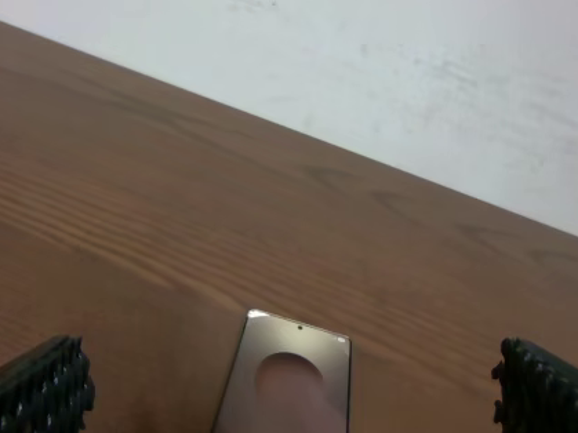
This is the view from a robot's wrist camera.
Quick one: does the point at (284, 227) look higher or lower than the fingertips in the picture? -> The point at (284, 227) is higher in the picture.
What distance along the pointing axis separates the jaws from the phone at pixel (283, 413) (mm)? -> The phone at pixel (283, 413) is 113 mm ahead.
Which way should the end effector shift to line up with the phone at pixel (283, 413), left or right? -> Looks like left.
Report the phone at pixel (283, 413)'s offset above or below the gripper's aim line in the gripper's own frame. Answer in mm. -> It's 155 mm down in the gripper's frame.
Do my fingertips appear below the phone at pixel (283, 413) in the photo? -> No.
